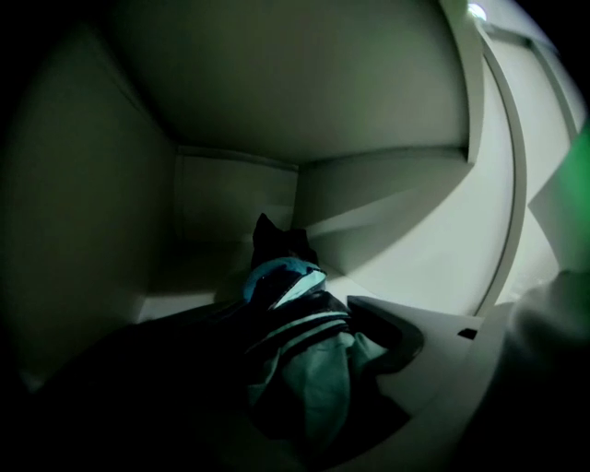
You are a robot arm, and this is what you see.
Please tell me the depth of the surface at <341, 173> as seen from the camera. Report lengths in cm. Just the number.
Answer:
24.8
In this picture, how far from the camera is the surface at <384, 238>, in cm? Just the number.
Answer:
18.5
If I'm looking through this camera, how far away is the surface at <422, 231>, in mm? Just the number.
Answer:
141
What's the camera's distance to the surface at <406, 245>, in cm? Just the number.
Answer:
15.9
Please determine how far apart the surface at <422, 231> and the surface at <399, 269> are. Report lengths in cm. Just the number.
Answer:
6.0
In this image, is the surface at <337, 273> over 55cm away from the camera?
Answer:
no
